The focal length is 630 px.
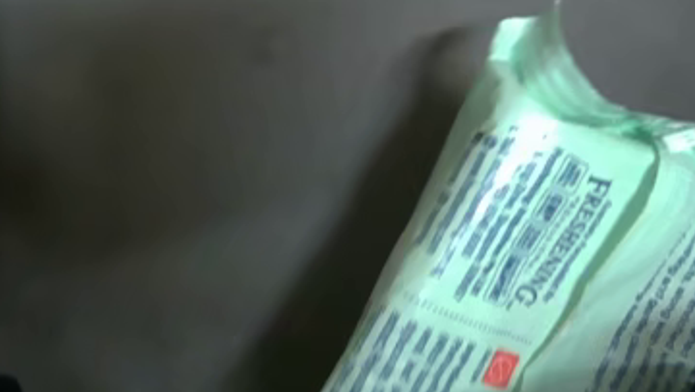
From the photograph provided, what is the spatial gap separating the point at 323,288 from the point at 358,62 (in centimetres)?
4.3

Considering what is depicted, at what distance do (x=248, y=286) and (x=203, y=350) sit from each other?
15 millimetres

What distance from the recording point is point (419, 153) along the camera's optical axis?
11.7cm

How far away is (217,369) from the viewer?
119 mm

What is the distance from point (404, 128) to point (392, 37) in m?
0.02

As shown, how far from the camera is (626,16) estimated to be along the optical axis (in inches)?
4.56

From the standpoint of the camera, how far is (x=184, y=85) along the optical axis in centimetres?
11.8

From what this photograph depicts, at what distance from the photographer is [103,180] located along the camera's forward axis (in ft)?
0.39

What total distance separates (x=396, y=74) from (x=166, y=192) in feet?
0.16

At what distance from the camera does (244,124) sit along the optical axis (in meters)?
0.12

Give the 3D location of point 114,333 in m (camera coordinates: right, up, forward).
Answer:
(-0.044, -0.026, 0.119)

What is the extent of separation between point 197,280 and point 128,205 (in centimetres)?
1.9

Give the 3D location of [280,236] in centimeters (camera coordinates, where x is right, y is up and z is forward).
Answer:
(-1.3, -0.8, 11.8)

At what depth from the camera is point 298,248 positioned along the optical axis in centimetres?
11.8

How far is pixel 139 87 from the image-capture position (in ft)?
0.39

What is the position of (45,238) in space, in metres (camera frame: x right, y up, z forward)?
(-0.058, -0.008, 0.119)

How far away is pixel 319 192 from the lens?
0.386 ft

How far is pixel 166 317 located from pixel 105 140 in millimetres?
36
